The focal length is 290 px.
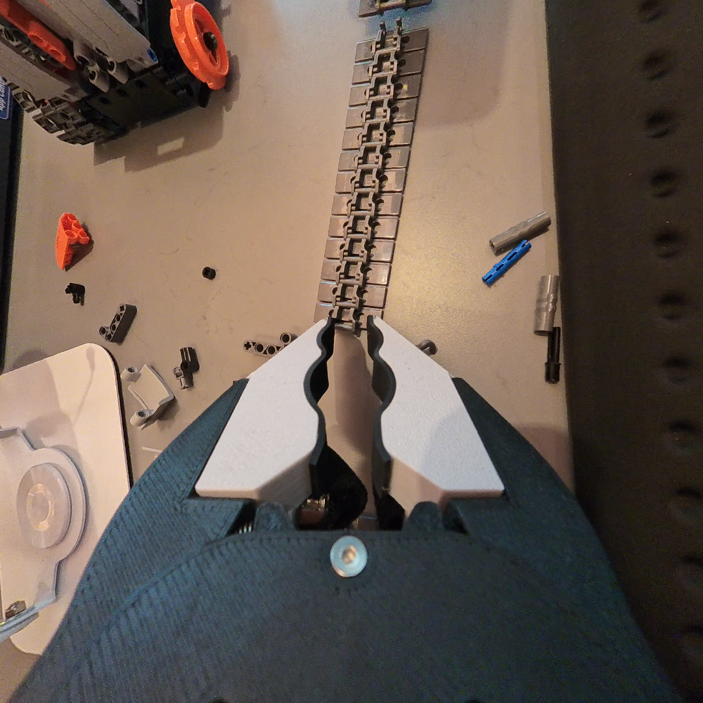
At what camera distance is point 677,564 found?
0.098 metres

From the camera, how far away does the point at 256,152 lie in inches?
7.31

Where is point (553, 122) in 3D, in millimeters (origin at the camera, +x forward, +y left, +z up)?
(129, -89, 100)

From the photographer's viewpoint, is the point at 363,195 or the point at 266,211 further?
the point at 266,211

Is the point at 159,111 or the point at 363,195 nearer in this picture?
the point at 363,195

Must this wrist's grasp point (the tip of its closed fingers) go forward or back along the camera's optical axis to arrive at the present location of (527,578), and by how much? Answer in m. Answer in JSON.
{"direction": "back", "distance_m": 0.105}

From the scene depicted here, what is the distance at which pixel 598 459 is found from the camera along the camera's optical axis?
11.2cm

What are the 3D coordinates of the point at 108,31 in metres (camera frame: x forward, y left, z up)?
(0.146, 0.120, 0.158)

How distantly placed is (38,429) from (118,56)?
27.1 cm

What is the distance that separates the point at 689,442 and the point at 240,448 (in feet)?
0.466

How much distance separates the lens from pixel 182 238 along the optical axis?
0.667 feet

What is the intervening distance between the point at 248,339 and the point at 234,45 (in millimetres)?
195

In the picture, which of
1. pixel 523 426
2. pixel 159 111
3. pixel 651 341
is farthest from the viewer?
pixel 159 111

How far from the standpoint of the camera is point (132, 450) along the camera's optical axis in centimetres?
21.2

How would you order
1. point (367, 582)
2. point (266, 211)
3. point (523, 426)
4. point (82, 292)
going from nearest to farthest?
point (367, 582) < point (523, 426) < point (266, 211) < point (82, 292)

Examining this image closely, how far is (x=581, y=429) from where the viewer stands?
0.117 metres

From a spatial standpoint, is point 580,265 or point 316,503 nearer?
point 580,265

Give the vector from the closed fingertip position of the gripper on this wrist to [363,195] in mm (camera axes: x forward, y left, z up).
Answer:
(8, -6, 69)

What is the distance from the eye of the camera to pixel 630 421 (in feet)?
0.346

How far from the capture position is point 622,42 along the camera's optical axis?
0.109 m

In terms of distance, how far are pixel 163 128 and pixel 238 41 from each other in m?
0.077

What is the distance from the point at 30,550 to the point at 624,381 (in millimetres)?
401

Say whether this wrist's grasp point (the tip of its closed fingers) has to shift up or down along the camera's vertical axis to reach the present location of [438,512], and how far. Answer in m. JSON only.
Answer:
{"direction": "down", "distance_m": 0.047}

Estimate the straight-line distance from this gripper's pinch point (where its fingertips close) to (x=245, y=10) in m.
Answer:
0.222

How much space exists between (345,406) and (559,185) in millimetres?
142

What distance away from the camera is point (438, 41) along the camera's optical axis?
0.495ft

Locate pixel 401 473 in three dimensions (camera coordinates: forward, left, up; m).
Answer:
(0.068, -0.012, -0.028)
